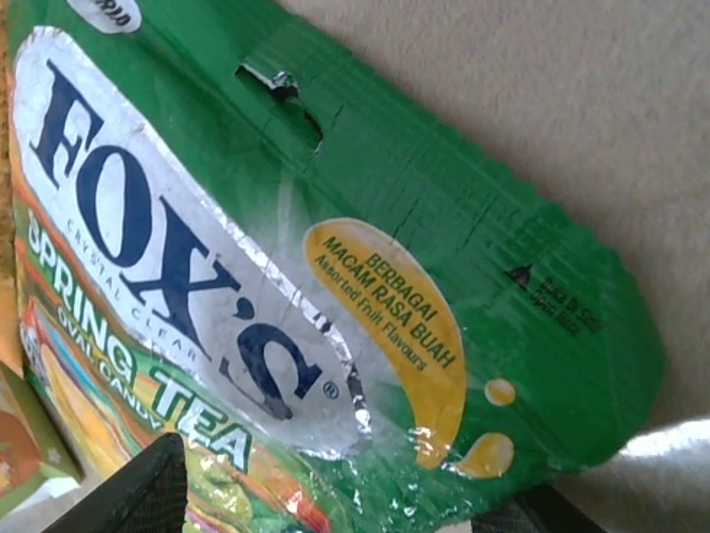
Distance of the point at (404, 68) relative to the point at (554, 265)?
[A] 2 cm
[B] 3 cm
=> B
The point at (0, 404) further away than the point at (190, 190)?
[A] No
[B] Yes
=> B
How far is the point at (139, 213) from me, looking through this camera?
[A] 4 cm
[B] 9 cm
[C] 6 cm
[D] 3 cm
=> B
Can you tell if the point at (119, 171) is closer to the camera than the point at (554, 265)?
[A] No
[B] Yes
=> A
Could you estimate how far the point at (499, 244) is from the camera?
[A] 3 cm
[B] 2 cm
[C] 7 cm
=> C
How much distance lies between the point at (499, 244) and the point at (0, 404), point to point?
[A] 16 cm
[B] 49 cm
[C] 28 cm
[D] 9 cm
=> C
